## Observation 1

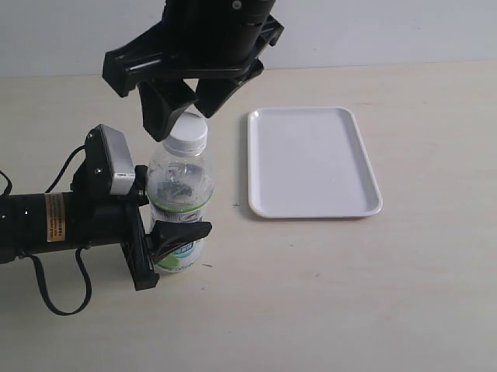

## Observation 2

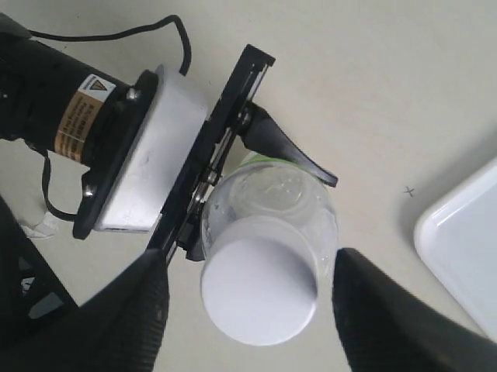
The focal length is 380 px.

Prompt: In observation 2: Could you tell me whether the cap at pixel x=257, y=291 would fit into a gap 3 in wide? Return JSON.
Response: {"value": true}

